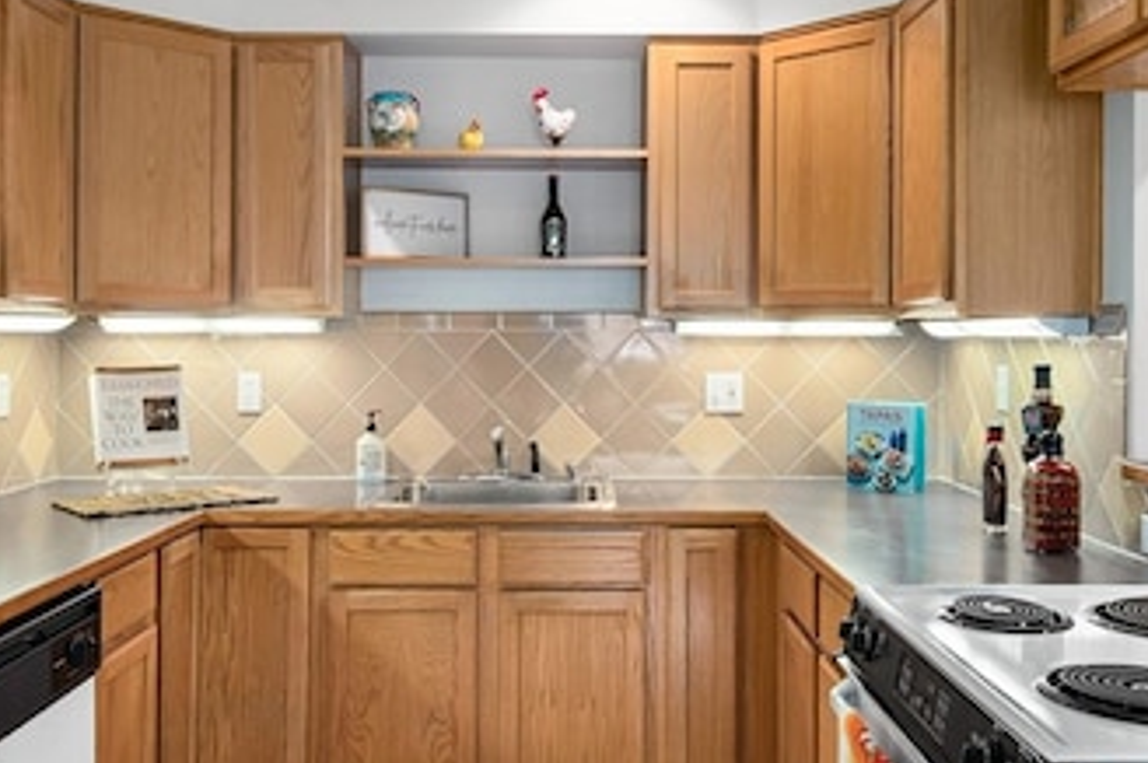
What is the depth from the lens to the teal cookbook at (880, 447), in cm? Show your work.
Opposite edges: (885, 401), (885, 493)
True span across the view ≈ 25.4 cm
Span in pixels = 493 − 401 = 92 px
Focal length ≈ 1270 px
Distance = focal length × true span ÷ span in pixels = 1270 × 25.4 ÷ 92 = 350.6 cm
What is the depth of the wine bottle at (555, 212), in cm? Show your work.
Opposite edges: (553, 175), (553, 260)
True span across the view ≈ 24.9 cm
Span in pixels = 260 − 175 = 85 px
Distance = focal length × true span ÷ span in pixels = 1270 × 24.9 ÷ 85 = 372.0 cm
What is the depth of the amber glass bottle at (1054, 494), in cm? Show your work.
Opposite edges: (1051, 433), (1051, 555)
True span across the view ≈ 24.4 cm
Span in pixels = 555 − 433 = 122 px
Distance = focal length × true span ÷ span in pixels = 1270 × 24.4 ÷ 122 = 254.0 cm
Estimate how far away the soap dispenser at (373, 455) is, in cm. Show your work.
Opposite edges: (372, 409), (371, 492)
True span across the view ≈ 23.6 cm
Span in pixels = √((372 − 371)² + (492 − 409)²) = 83 px
Distance = focal length × true span ÷ span in pixels = 1270 × 23.6 ÷ 83 = 361.1 cm
